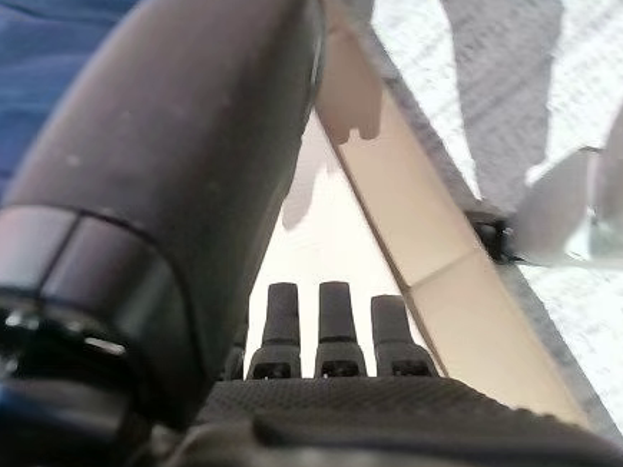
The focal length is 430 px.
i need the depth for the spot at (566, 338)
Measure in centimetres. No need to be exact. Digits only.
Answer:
55
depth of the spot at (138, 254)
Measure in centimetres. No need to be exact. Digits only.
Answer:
5
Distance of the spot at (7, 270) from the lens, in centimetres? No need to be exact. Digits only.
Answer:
5
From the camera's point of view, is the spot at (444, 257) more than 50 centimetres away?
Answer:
no
